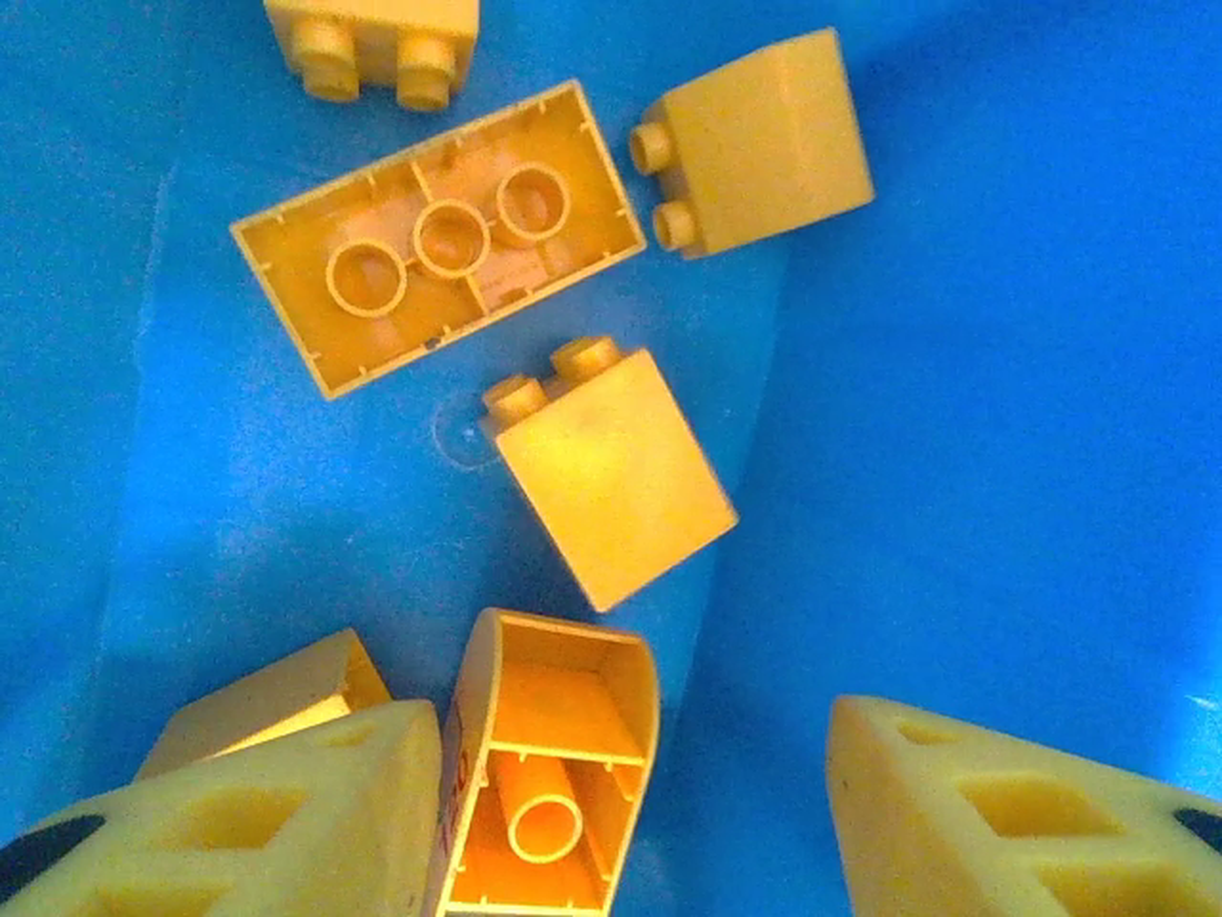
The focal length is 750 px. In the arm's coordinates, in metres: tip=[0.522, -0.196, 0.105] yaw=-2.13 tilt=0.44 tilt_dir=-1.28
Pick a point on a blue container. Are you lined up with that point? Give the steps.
Blue container: at (948, 390)
Where the gripper would land: (544, 607)
Gap right in the image ≈ 0.061 m
Gap up in the image ≈ 0.043 m
Image right, in the arm's axes = (cos(yaw), sin(yaw)) = (cos(-2.13), sin(-2.13)) = (-0.531, -0.848)
Image up, in the arm's axes = (-sin(yaw), cos(yaw)) = (0.848, -0.531)
Move = gap right * image right + gap up * image up = 0.061 * (-0.531, -0.848) + 0.043 * (0.848, -0.531) = (0.004, -0.075) m
Target = tip + move = (0.522, -0.196) + (0.004, -0.075) = (0.526, -0.271) m
Distance to move = sqrt(0.004^2 + (-0.075)^2) = 0.075 m
Lined up (within 0.02 m)? 0.075 >= 0.02, so no
